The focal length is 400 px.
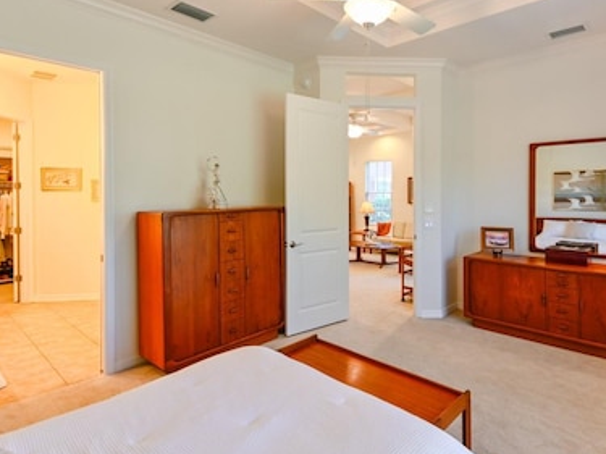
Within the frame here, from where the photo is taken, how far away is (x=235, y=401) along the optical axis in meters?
1.63

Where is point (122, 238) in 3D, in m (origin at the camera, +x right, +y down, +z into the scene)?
(-1.37, 0.07, 3.34)

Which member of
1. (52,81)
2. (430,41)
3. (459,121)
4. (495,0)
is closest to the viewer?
(495,0)

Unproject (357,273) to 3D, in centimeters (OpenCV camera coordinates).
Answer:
(98, 76, 683)

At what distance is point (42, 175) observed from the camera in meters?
5.46

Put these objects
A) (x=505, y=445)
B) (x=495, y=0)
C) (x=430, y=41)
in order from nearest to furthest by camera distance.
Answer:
1. (x=505, y=445)
2. (x=495, y=0)
3. (x=430, y=41)

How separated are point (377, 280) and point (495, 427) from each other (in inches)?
156

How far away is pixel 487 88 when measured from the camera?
409 cm

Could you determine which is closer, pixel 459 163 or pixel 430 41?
pixel 430 41

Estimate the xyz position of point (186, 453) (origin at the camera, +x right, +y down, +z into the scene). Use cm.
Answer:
(-34, 68, 133)

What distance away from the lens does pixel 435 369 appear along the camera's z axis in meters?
3.05

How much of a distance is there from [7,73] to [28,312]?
110 inches

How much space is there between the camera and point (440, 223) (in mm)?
4142

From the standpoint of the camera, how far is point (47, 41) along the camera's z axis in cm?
286

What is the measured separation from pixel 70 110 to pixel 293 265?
372 centimetres

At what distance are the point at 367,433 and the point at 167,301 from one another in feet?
7.09

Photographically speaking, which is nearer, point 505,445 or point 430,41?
point 505,445

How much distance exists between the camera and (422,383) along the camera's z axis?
6.83 ft

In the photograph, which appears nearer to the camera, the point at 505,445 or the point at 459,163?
the point at 505,445

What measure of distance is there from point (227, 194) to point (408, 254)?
3590 millimetres

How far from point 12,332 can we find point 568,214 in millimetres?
5473

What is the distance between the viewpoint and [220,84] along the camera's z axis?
3.80m

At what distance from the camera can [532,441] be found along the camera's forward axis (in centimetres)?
214
